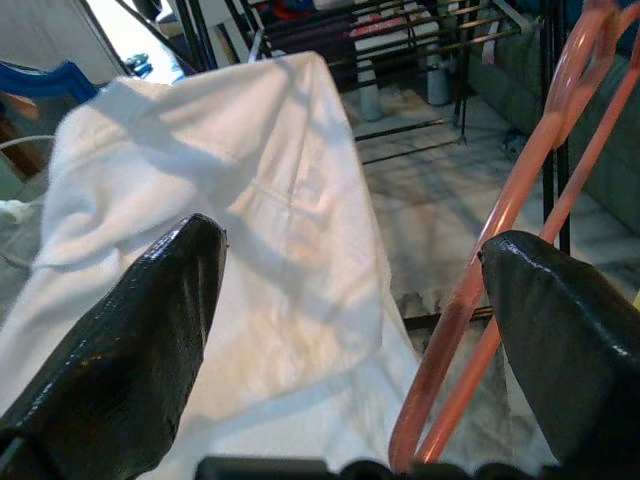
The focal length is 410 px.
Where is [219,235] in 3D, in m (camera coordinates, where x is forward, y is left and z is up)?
(0.095, 0.024, 0.000)

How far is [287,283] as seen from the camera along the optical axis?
0.285m

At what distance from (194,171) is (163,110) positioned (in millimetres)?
33

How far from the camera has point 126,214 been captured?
0.188 m

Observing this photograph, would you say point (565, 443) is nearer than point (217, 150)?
Yes

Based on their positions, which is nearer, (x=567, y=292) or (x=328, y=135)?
(x=567, y=292)

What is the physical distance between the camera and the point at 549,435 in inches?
3.02

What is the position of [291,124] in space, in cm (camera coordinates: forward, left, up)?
(26.6, 1.9, 7.2)

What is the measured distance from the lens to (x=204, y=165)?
0.212m

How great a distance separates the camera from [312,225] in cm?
29.0

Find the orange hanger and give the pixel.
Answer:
(507,203)

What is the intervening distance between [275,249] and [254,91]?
10.0 centimetres

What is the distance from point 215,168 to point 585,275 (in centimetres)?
18.3

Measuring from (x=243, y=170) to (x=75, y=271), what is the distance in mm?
101

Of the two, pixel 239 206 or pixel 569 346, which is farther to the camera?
pixel 239 206

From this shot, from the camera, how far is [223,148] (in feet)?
0.720

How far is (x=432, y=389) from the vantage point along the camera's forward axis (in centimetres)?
13.2

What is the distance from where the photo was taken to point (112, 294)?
0.223 feet
